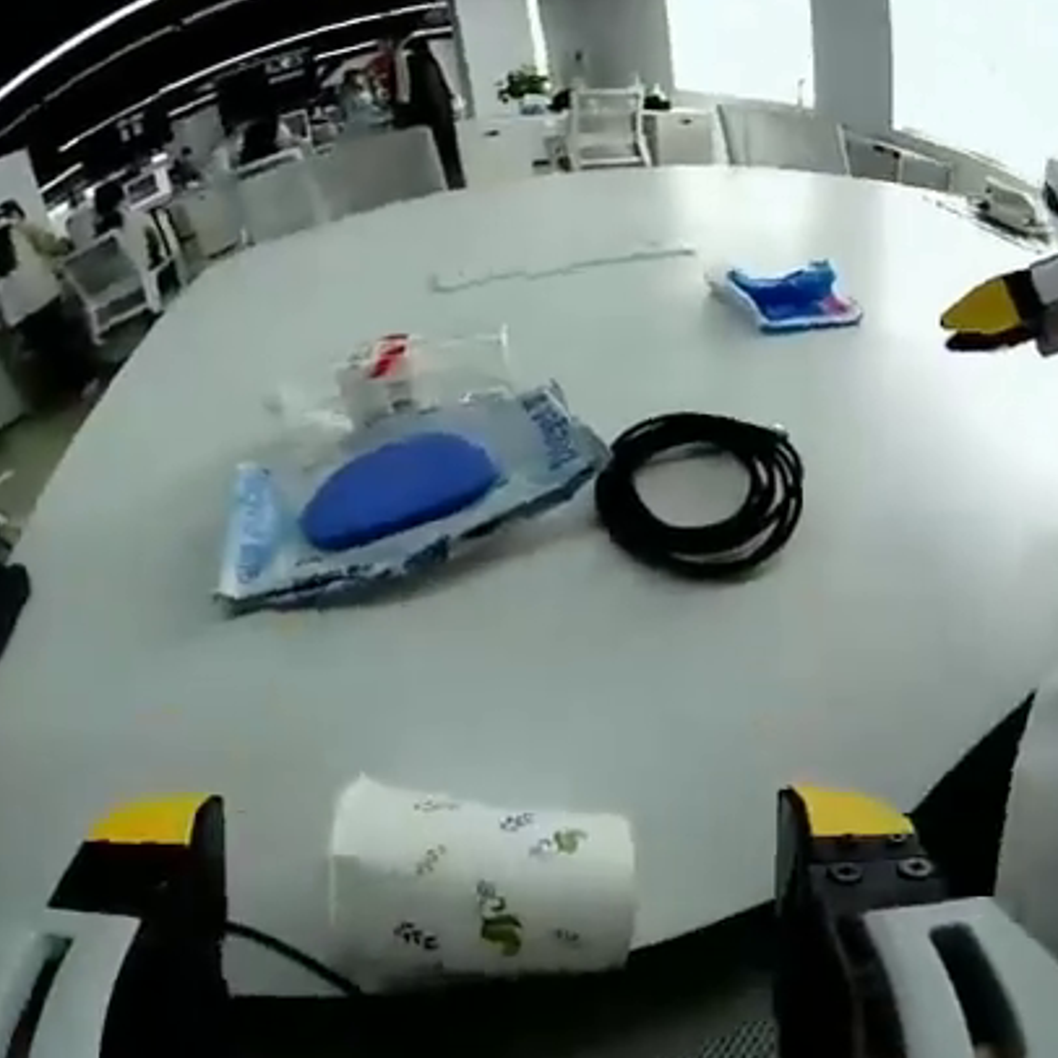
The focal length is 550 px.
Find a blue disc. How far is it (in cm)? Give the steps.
Location: (418, 478)
Opposite edges: (300, 519), (488, 456)
Apparent size = sqrt((488 - 300)**2 + (519 - 456)**2) = 198 px
Physical size ~ 11.0 cm
Depth = focal length * physical size / apparent size = 550 * 11.0 / 198 = 30.6 cm
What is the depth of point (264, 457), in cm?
36.7
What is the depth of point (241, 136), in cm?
221.9
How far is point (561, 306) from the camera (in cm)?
45.6
